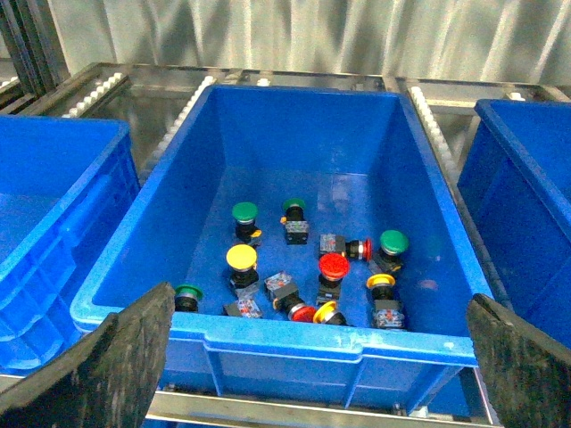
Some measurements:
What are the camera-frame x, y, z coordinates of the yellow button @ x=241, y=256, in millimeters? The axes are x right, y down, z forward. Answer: (-57, 49, 468)
